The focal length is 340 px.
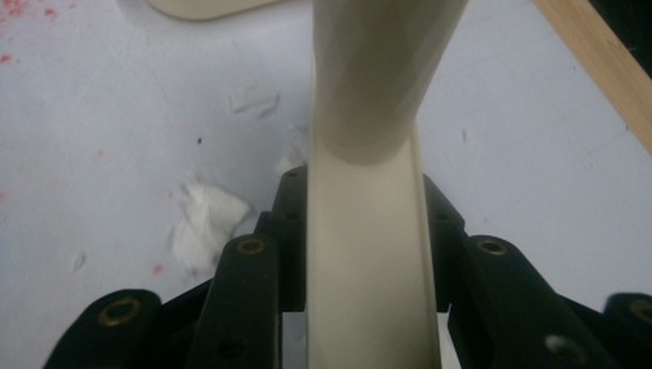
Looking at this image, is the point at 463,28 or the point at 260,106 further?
the point at 463,28

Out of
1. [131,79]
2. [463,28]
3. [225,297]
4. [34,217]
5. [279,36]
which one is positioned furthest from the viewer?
[463,28]

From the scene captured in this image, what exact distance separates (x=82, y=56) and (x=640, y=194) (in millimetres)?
347

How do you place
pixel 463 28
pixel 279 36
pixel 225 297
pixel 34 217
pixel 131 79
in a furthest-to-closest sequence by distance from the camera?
pixel 463 28 → pixel 279 36 → pixel 131 79 → pixel 34 217 → pixel 225 297

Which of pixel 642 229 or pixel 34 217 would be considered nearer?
pixel 34 217

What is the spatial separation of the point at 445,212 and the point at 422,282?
21mm

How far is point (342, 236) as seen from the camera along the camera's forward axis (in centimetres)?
7.9

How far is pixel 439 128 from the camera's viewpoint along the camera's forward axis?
0.665 ft

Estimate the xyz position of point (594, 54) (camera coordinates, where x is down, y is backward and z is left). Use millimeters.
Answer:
(-112, -287, -232)

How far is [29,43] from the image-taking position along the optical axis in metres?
0.162

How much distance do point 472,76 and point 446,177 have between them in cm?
8.0

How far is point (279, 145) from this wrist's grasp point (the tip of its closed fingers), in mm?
76

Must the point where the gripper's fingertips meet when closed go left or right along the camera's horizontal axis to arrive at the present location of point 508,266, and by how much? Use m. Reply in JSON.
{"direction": "right", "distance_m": 0.027}

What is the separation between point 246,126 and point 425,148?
0.335 ft

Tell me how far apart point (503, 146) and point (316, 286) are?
0.185m

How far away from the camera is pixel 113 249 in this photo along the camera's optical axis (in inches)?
5.62

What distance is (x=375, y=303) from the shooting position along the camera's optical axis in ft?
0.231

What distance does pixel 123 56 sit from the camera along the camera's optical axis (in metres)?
0.171

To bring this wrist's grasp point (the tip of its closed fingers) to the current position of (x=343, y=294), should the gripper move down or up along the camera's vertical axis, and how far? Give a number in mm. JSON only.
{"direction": "down", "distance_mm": 17}

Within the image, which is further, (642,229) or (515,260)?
(642,229)

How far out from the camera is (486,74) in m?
0.226

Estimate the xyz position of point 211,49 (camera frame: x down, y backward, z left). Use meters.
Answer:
(-0.074, -0.184, 0.063)

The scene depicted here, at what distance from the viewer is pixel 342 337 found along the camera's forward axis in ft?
0.220

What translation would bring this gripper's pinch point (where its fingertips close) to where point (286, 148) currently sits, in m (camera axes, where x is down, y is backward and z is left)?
(-0.025, -0.063, 0.029)

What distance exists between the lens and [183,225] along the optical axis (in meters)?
0.152

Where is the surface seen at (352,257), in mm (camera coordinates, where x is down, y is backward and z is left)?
(17, -76, -6)

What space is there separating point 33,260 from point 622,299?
18.9 cm
